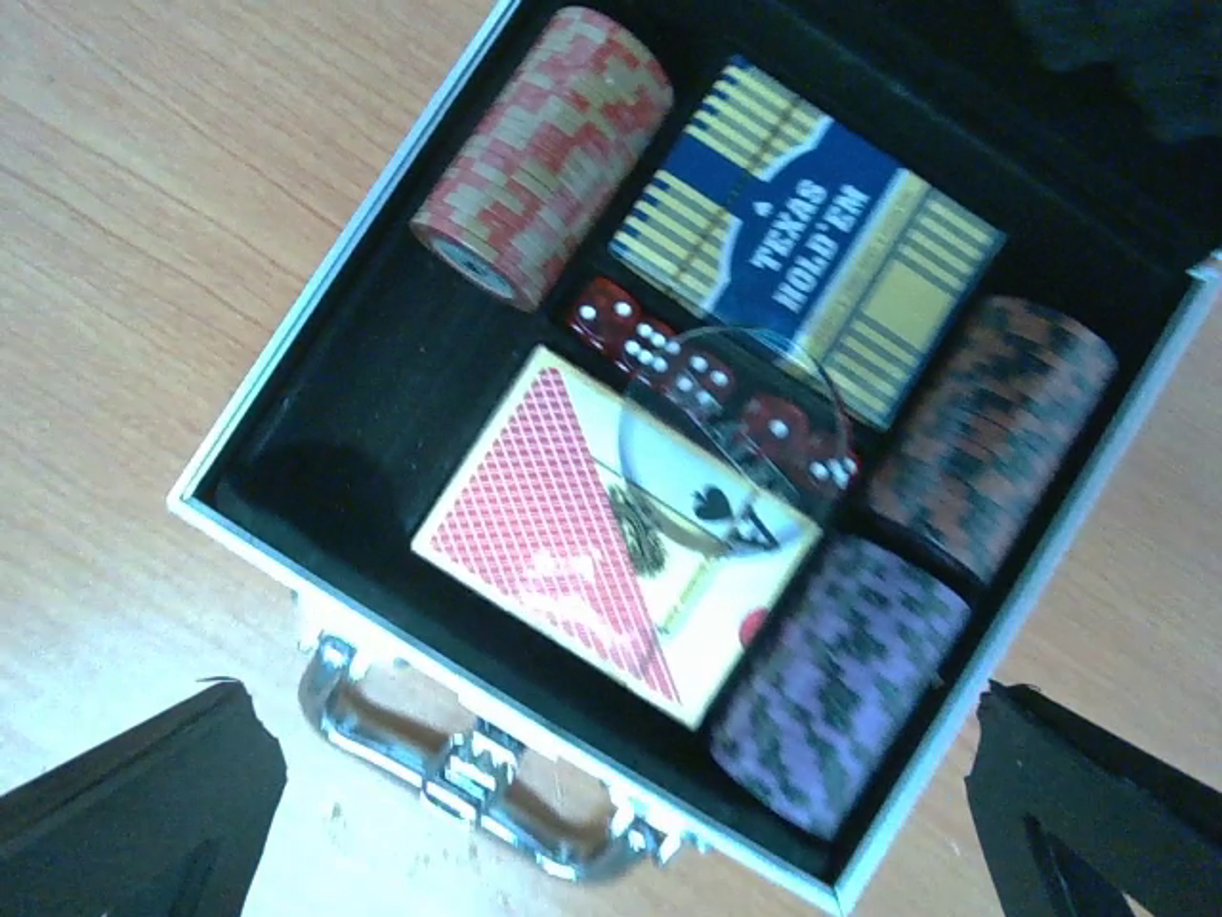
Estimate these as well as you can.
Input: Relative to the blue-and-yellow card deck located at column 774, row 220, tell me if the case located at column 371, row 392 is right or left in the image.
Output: left
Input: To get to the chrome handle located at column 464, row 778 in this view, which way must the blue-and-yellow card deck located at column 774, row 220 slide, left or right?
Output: left
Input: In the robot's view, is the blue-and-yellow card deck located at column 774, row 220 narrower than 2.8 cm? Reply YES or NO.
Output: NO.
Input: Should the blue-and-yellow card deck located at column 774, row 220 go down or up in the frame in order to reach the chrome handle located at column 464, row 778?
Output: down
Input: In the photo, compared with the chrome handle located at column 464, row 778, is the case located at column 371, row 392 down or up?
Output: up
